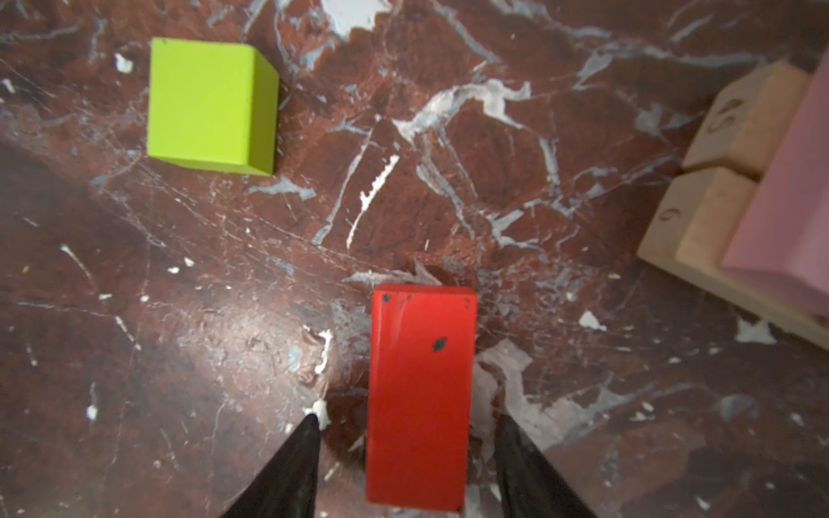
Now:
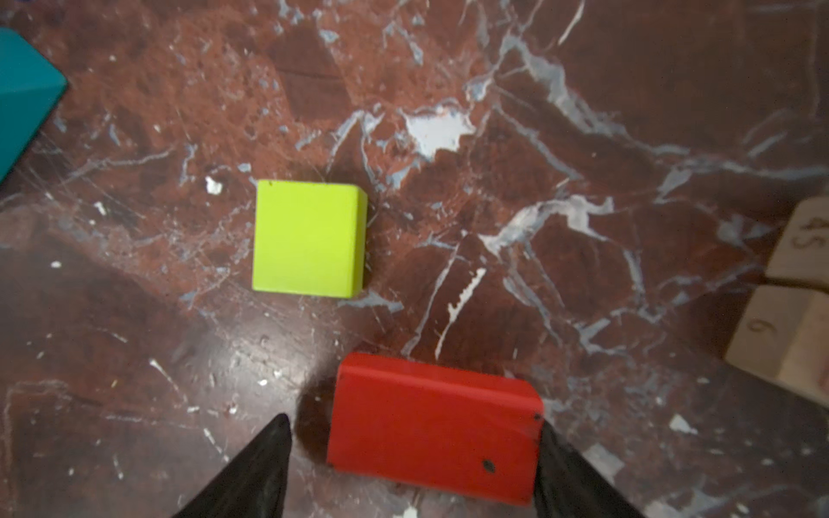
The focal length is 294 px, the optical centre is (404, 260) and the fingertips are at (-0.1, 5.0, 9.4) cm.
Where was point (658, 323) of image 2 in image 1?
[571, 216]
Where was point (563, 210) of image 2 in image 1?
[479, 95]
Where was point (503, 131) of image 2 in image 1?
[420, 10]
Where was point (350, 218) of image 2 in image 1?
[246, 80]
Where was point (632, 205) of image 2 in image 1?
[550, 91]
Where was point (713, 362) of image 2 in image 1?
[625, 257]
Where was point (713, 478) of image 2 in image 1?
[620, 375]
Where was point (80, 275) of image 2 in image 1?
out of view
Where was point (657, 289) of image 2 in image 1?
[572, 181]
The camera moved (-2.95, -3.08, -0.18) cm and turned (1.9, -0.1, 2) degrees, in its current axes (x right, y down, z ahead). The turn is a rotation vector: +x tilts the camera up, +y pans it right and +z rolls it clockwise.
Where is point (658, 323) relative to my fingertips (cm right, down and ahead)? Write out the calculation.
In image 1: (571, 216)
Lens distortion: small
Without the rotation = (571, 216) rotated by (-1.9, 0.1, -2) degrees = (569, 220)
Disparity in y = 220 − 323 = -103 px
Pixels from centre = 220 − 260 = -40 px
Depth = (focal length × move down − pixels from centre × move ahead) ÷ disparity = (294 × (-3.08) − (-40) × (-0.18)) ÷ (-103) = (-905.52 − 7.2) ÷ (-103) = -912.72 ÷ (-103) = 8.9 cm
Right of the camera = (x − centre x) × depth ÷ focal length = (658 − 404) × 8.9 ÷ 294 = 7.7 cm
Down from the camera = (y − centre y) × depth ÷ focal length = (323 − 260) × 8.9 ÷ 294 = 1.9 cm
Offset = (right, down, depth) − fingertips = (7.7, 1.9, 8.9) − (-0.1, 5.0, 9.4) = (7.8, -3.1, -0.5) cm
Between the fingers? no
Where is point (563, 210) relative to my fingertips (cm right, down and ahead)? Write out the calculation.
In image 1: (479, 95)
Lens distortion: small
Without the rotation = (479, 95) rotated by (-1.9, 0.1, -2) degrees = (473, 105)
Disparity in y = 105 − 210 = -105 px
Pixels from centre = 105 − 260 = -155 px
Depth = (focal length × move down − pixels from centre × move ahead) ÷ disparity = (294 × (-3.08) − (-155) × (-0.18)) ÷ (-105) = (-905.52 − 27.9) ÷ (-105) = -933.42 ÷ (-105) = 8.9 cm
Right of the camera = (x − centre x) × depth ÷ focal length = (563 − 404) × 8.9 ÷ 294 = 4.8 cm
Down from the camera = (y − centre y) × depth ÷ focal length = (210 − 260) × 8.9 ÷ 294 = -1.5 cm
Offset = (right, down, depth) − fingertips = (4.8, -1.5, 8.9) − (-0.1, 5.0, 9.4) = (4.9, -6.5, -0.5) cm
Between the fingers? no
